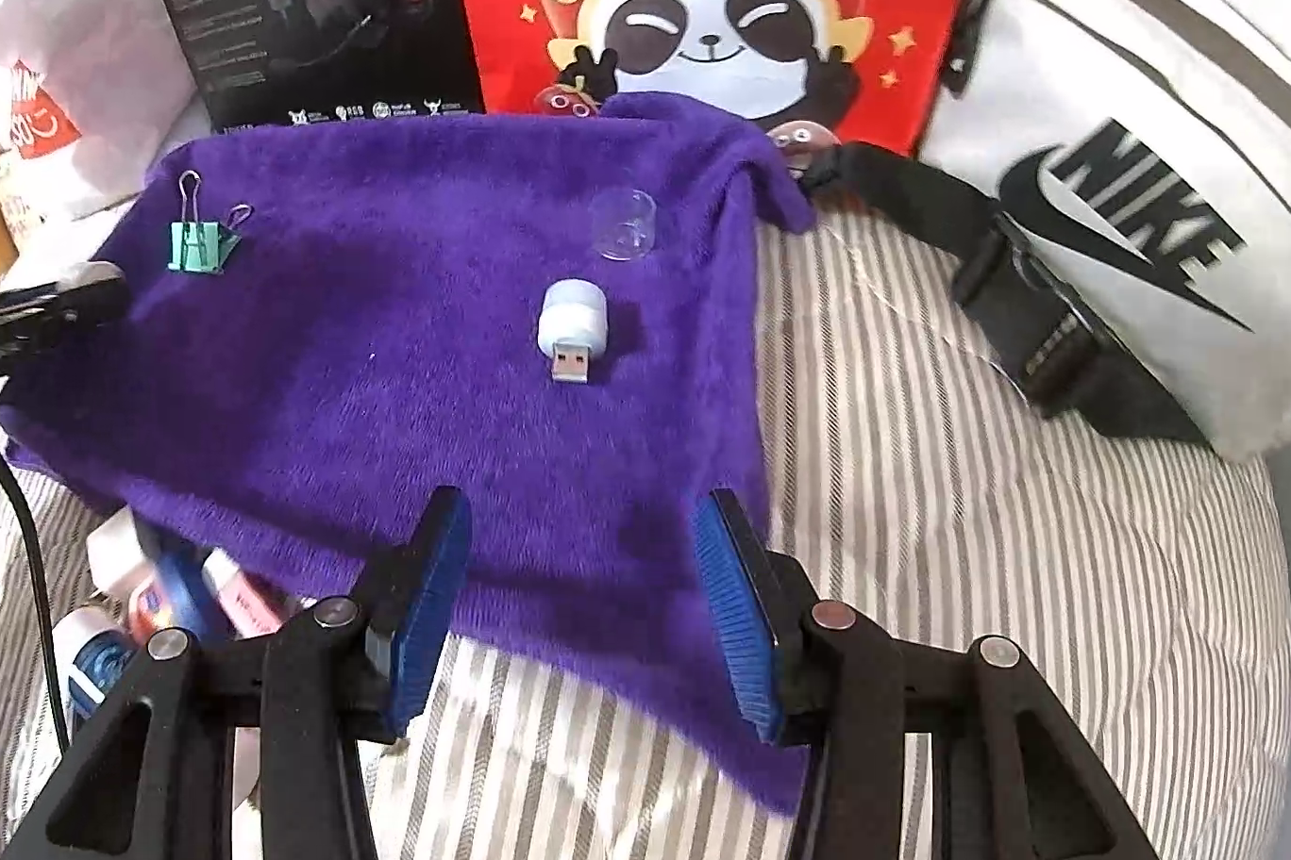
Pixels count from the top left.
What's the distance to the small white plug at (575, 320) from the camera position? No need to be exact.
19 cm

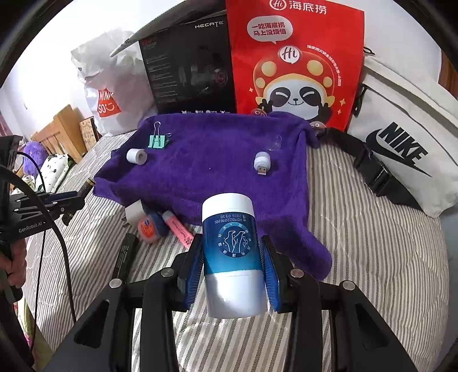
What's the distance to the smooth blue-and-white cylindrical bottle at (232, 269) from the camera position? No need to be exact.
9 cm

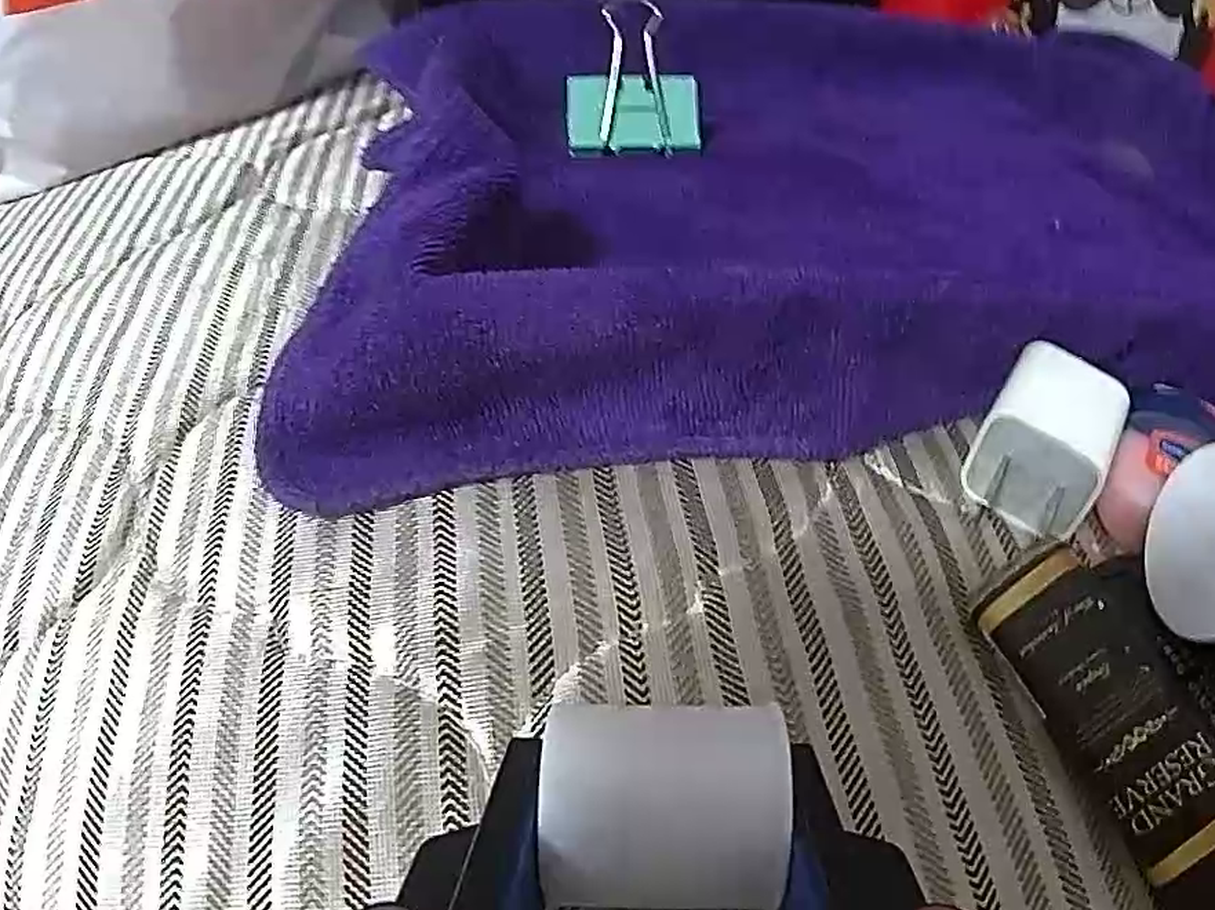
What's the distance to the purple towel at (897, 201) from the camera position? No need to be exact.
24 cm

